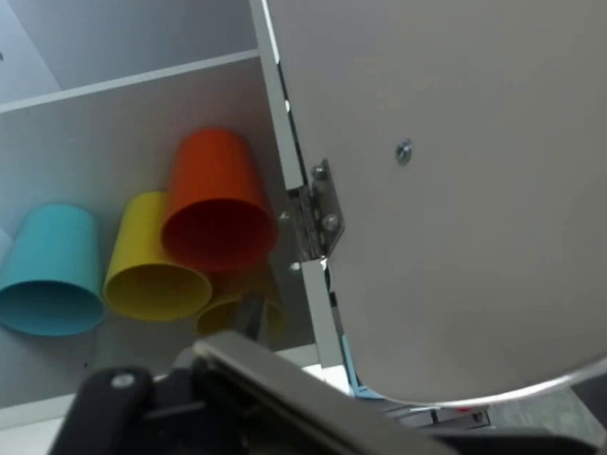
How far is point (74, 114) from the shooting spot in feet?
1.204

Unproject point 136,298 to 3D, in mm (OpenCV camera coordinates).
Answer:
(-129, 55, 409)

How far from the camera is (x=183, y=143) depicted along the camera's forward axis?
39.1 cm

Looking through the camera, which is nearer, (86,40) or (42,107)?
(42,107)

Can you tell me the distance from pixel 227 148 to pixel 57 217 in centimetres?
14.6

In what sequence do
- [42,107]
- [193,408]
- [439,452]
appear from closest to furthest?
[439,452] < [193,408] < [42,107]

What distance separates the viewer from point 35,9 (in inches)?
21.47

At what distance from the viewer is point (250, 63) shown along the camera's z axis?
0.362m

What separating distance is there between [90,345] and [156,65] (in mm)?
319

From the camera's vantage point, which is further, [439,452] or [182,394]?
[182,394]

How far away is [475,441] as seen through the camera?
91 millimetres

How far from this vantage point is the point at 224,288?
423 millimetres

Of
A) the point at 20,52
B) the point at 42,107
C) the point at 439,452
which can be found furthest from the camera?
the point at 20,52

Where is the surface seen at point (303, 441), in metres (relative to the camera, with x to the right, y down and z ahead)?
(0.000, 0.034, 0.082)

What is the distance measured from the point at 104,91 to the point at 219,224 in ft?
0.398

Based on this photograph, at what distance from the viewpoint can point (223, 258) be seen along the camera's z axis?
388 mm

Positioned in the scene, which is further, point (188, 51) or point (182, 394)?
point (188, 51)

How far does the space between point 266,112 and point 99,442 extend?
0.327 meters

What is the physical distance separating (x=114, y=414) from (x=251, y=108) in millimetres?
318

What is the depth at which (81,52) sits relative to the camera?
58.9cm

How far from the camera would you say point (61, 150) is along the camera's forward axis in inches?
15.15

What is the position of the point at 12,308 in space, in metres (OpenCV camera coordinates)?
(-0.217, 0.061, 0.398)

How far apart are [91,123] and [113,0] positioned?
9.57 inches
